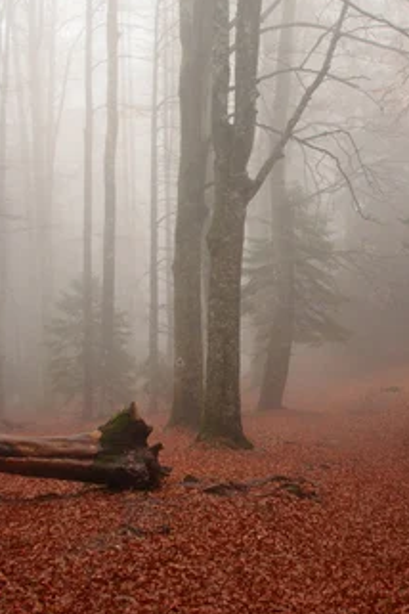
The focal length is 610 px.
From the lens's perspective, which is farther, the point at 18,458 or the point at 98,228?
the point at 98,228

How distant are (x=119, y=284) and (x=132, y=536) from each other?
31.9 meters

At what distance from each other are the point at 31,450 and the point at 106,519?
3.59 ft

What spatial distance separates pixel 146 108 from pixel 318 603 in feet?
58.4

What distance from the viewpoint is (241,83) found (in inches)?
335

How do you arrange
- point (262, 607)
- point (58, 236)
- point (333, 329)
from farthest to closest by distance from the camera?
point (58, 236)
point (333, 329)
point (262, 607)

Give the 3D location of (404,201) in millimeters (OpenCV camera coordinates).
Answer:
(8169, -4307, 24237)

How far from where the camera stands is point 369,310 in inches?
952

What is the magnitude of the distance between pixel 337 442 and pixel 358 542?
6538 millimetres

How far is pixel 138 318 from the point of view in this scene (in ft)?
115

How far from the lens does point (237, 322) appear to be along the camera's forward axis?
8985 millimetres

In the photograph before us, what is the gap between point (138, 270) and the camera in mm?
38239

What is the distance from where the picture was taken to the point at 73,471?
5.54 metres

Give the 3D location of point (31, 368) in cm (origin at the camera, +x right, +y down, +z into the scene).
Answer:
(-795, 279, 2907)

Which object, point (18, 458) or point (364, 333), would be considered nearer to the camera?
point (18, 458)

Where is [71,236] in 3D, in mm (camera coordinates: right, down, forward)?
(-8863, -4810, 41723)

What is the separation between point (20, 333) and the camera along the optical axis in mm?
31144

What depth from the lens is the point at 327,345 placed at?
2573cm

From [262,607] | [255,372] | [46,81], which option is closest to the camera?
[262,607]

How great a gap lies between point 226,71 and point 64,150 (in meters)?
45.5

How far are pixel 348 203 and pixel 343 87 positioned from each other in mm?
4962

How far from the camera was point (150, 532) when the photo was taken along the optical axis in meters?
4.61

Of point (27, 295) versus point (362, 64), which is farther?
point (27, 295)
